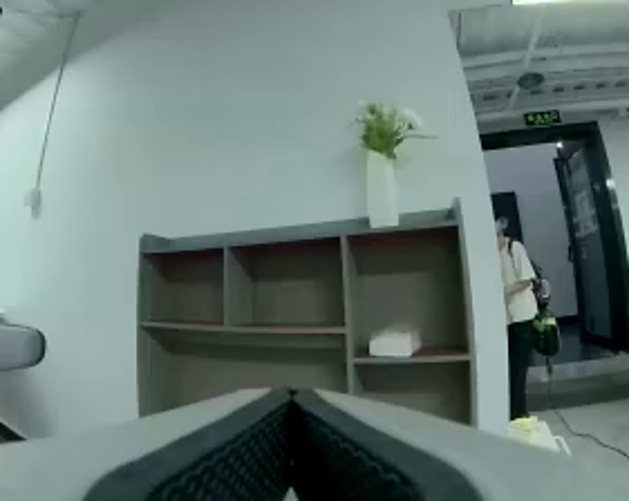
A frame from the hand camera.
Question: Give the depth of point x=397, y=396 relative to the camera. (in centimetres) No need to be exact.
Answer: 79 centimetres

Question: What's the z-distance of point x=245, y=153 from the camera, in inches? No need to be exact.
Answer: 39 inches

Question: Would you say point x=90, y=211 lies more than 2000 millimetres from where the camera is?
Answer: no

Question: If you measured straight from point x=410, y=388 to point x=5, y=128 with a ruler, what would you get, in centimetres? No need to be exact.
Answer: 268 centimetres

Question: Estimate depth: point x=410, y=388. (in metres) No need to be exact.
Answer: 0.79 metres

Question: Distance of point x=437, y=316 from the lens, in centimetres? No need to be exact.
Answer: 78 centimetres

